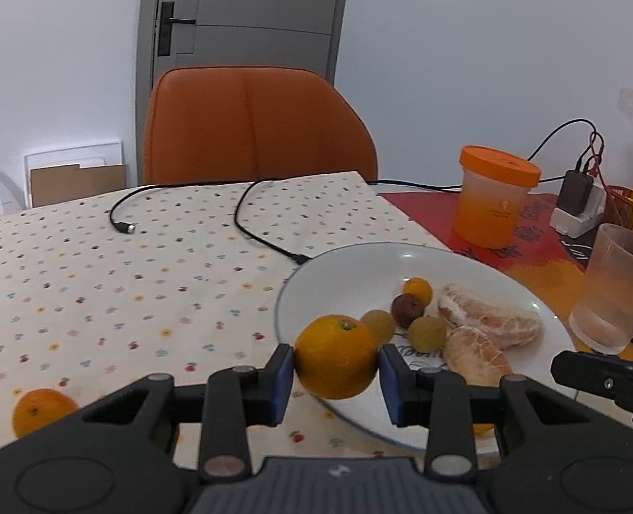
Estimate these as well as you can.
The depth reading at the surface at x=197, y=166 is 56.4 cm.
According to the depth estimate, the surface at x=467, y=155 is 41.9 cm from the camera.
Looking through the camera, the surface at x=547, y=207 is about 63.4 cm away.
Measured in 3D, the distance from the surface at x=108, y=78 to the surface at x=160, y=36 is 27.7 cm.
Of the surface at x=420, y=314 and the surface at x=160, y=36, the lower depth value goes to the surface at x=420, y=314.
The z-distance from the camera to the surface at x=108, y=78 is 132.8 cm.
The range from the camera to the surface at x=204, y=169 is 58.1 cm.
